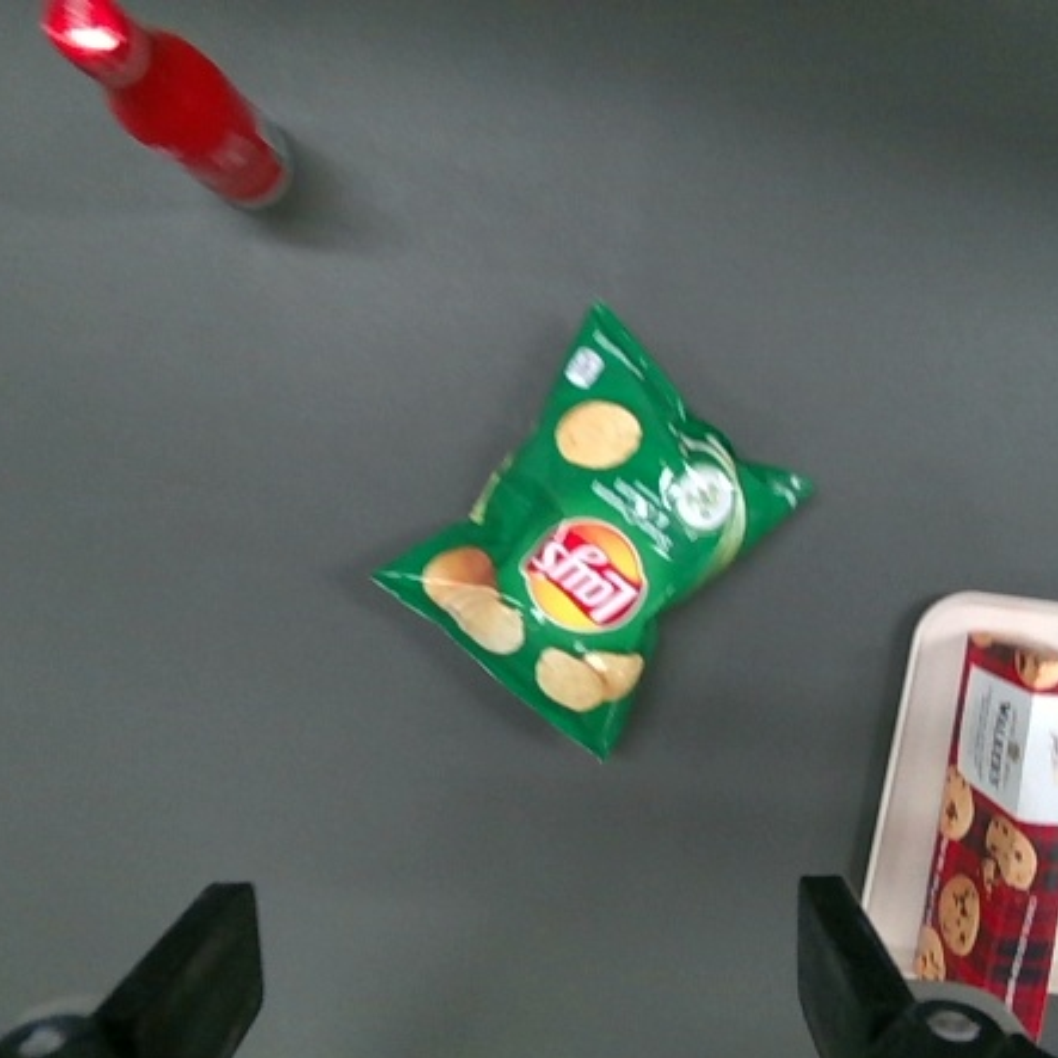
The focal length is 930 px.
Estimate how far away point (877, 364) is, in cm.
56.1
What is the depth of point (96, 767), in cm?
58.6
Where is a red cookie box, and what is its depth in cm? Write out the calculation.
Pixel: (1020, 746)
Opposite edges: (981, 987), (1038, 646)
Apparent size = sqrt((1038 - 981)**2 + (987 - 646)**2) = 346 px
True size ~ 20.8 cm
Depth = focal length * true size / apparent size = 930 * 20.8 / 346 = 55.9 cm
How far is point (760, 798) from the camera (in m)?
0.606
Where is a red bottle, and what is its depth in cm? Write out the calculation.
Pixel: (177, 106)
Opposite edges: (130, 132), (204, 58)
Apparent size = sqrt((204 - 130)**2 + (132 - 58)**2) = 105 px
True size ~ 4.8 cm
Depth = focal length * true size / apparent size = 930 * 4.8 / 105 = 42.5 cm
